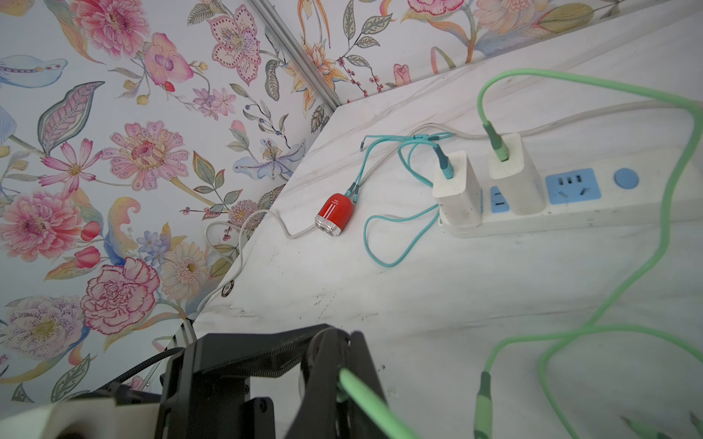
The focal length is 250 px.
pointing at the power strip at pixel (623,206): required horizontal and vertical move
In centimeters, please. No need to be exact. Positive means right and down.
=> 22, 0
With depth held fixed, what translation aligns the gripper with the round blue button at pixel (626,176), in centimeters? No need to be exact. Positive means right and down.
=> 24, -2
How much should the claw move across and up or down to aim at the white charger block at pixel (516,177), in centimeters? No need to be exact. Positive means right and down.
=> 14, -2
Distance from the jaw tips to the white charger block at pixel (516,177) along the approach axis, in centimeters? No need to be exact.
=> 13
What distance is the round blue button at pixel (626,176) from the camera at, in centimeters? No need to be exact.
=> 21
How far ahead of the fingertips, in the direction they point, is the power strip at pixel (623,206), in centimeters? No need to be exact.
=> 12
